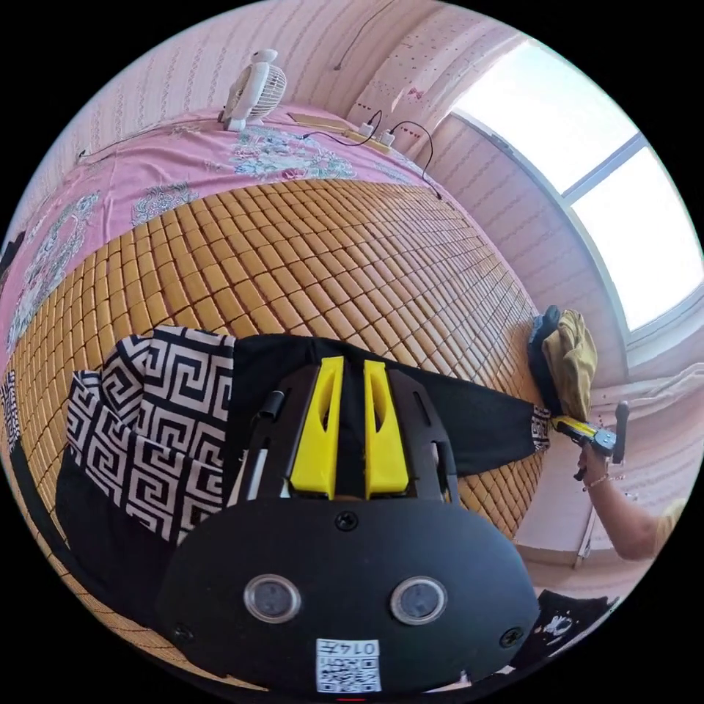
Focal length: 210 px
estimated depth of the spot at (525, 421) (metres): 0.32
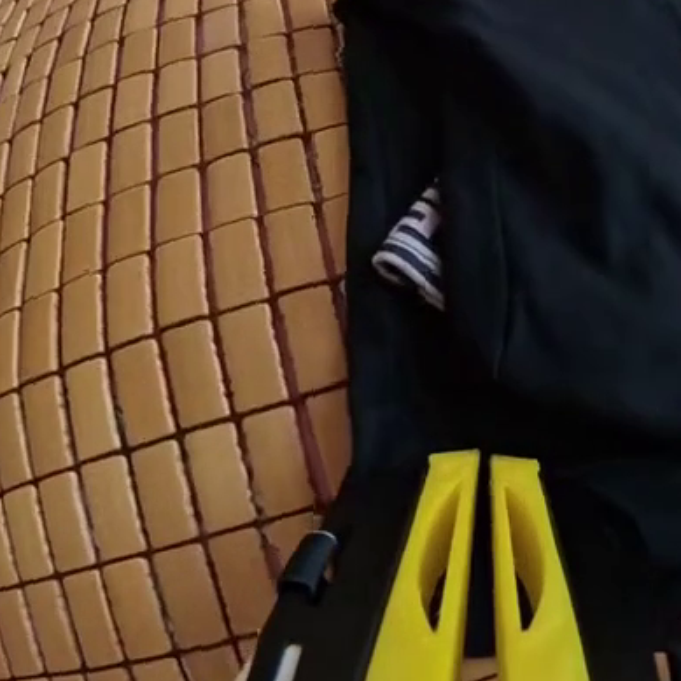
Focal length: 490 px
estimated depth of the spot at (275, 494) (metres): 0.17
